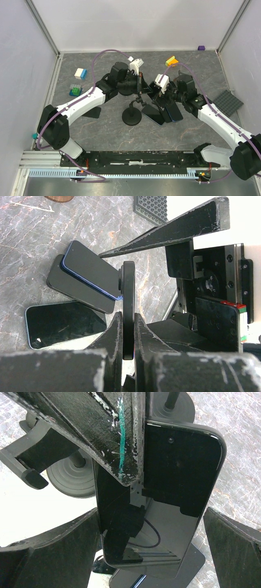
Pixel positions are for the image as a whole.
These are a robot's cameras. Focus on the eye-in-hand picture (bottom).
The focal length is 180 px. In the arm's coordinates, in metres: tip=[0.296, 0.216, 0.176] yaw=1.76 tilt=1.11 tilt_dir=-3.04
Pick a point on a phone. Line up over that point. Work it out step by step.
Phone: pixel (182, 473)
Going straight down, the gripper lands at: (153, 510)
Error right in the image ≈ 0.007 m
Error up in the image ≈ 0.015 m
Image right, in the arm's axes = (cos(yaw), sin(yaw)) = (cos(1.76), sin(1.76)) = (-0.188, 0.982)
Image up, in the arm's axes = (-sin(yaw), cos(yaw)) = (-0.982, -0.188)
Move = error right · image right + error up · image up = 0.007 · (-0.188, 0.982) + 0.015 · (-0.982, -0.188) = (-0.016, 0.004) m
Target = tip + move = (0.296, 0.216) + (-0.016, 0.004) = (0.280, 0.220) m
Length of the move = √((-0.016)² + 0.004²) = 0.016 m
Lined up already (within 0.02 m)? 0.016 < 0.02, so yes
